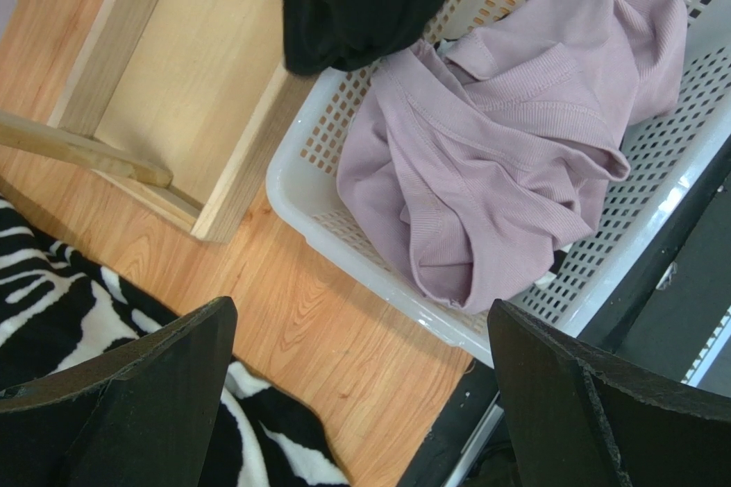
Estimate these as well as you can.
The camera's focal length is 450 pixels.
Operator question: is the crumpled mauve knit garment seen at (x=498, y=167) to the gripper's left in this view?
No.

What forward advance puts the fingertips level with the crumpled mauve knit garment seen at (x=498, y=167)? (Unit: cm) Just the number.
16.7

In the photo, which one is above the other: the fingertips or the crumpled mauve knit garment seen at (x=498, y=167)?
The crumpled mauve knit garment seen at (x=498, y=167).

